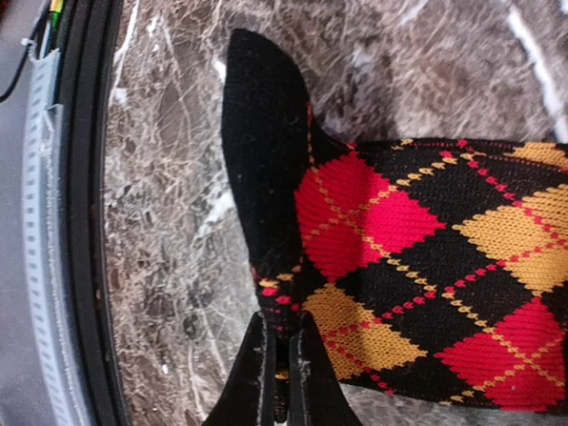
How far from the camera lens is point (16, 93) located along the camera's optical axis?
0.225 meters

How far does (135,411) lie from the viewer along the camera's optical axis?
15.8cm

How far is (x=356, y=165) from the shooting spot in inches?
3.58

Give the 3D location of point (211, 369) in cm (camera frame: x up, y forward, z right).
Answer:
(-6.9, 13.1, -3.2)

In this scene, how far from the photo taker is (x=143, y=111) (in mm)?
146

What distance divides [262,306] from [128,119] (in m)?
0.129

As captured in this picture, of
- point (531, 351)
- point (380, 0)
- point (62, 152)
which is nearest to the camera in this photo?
point (531, 351)

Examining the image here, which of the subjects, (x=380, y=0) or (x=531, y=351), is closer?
(x=531, y=351)

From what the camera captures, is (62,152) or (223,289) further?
(62,152)

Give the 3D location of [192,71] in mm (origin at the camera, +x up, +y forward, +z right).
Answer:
(63, 133, -40)

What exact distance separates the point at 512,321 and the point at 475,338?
12 millimetres

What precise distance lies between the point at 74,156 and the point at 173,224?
0.330 feet

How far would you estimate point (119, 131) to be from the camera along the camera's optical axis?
15.5 centimetres

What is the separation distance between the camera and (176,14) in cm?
13.8

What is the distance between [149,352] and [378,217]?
0.133 m

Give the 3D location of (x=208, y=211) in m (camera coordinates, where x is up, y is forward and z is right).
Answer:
(0.001, 0.129, -0.030)

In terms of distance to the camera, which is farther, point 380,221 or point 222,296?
point 222,296

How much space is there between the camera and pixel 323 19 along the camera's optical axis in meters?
0.107

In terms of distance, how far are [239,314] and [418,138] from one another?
91 millimetres

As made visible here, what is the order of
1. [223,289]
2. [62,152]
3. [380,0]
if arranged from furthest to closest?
[62,152] > [223,289] > [380,0]

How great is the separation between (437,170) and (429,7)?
61 mm

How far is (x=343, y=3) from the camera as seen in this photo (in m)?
0.103

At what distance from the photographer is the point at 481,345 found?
3.01 inches
